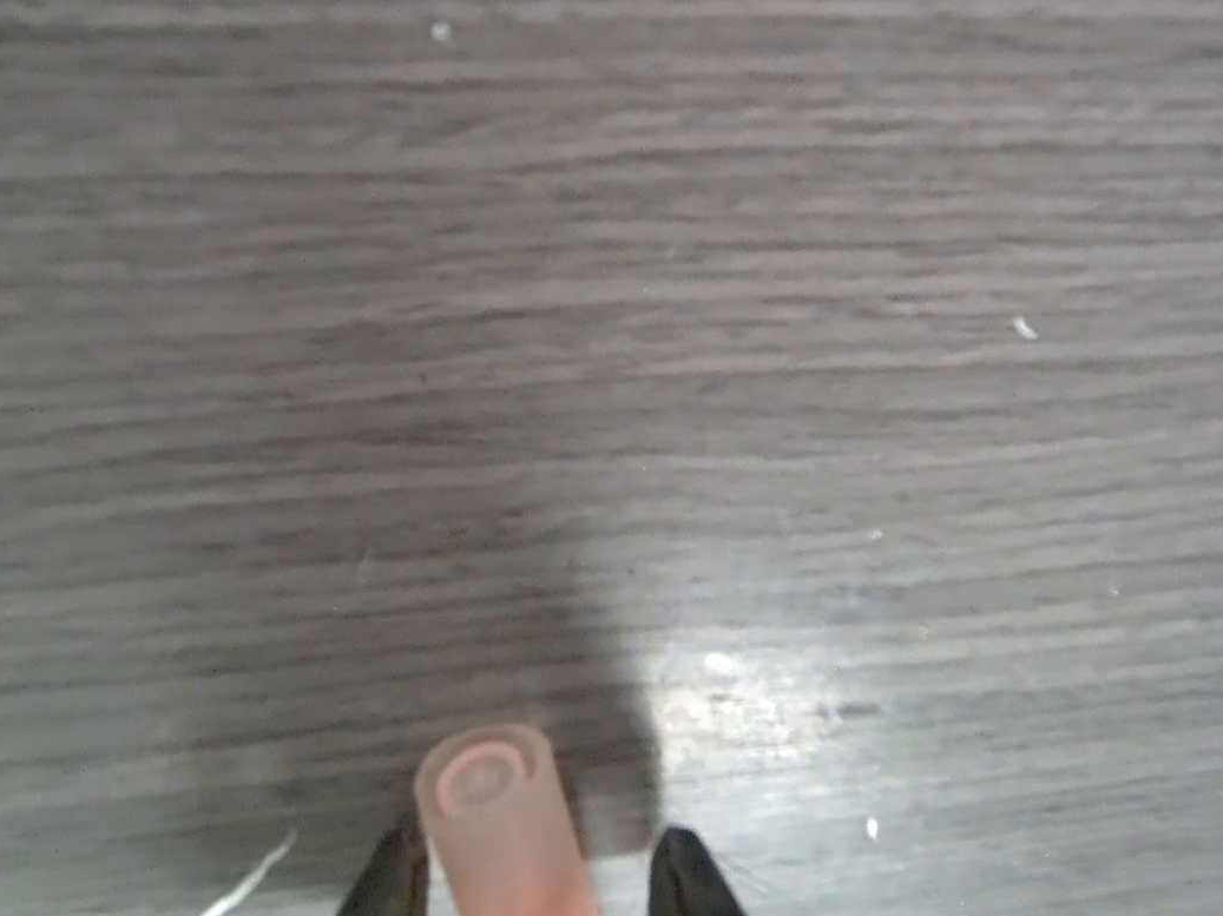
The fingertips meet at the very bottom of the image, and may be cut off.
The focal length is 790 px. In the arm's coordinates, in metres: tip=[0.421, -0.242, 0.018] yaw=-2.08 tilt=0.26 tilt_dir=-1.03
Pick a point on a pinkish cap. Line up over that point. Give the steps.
Pinkish cap: at (517, 905)
Going straight down, the gripper lands at: (527, 886)
Gap right in the image ≈ -0.002 m
Gap up in the image ≈ 0.006 m (measured in the arm's xy plane; from this camera angle, the point appears below the landing spot)
Image right, in the arm's axes = (cos(yaw), sin(yaw)) = (cos(-2.08), sin(-2.08)) = (-0.487, -0.873)
Image up, in the arm's axes = (-sin(yaw), cos(yaw)) = (0.873, -0.487)
Move = gap right · image right + gap up · image up = -0.002 · (-0.487, -0.873) + 0.006 · (0.873, -0.487) = (0.006, -0.001) m
Goal = tip + move = (0.421, -0.242) + (0.006, -0.001) = (0.427, -0.243) m
Distance to move = √(0.006² + (-0.001)²) = 0.006 m
Lined up before moving (within 0.02 m)? 0.006 < 0.02, so yes
